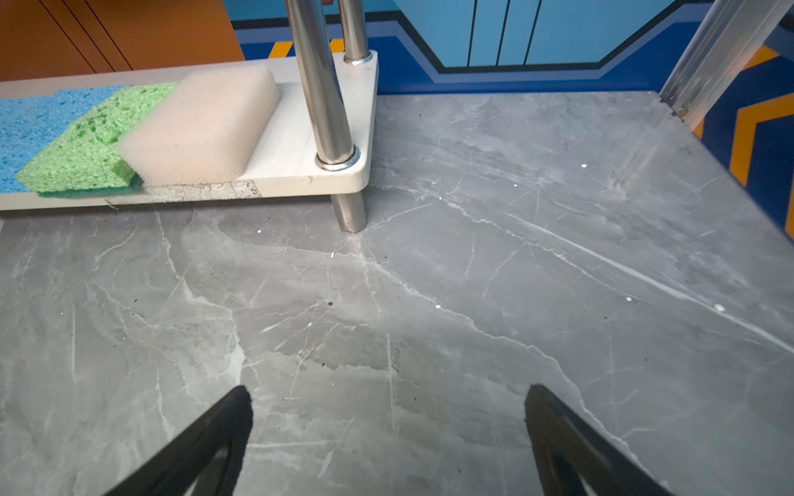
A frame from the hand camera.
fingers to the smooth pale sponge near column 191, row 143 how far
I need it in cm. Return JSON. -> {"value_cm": 17.6}
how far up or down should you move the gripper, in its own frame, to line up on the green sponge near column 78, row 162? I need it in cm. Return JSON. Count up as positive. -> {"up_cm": 4.9}
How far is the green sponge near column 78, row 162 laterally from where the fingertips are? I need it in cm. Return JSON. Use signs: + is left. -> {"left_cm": 19.6}
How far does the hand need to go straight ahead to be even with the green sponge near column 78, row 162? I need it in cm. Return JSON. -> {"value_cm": 12.1}
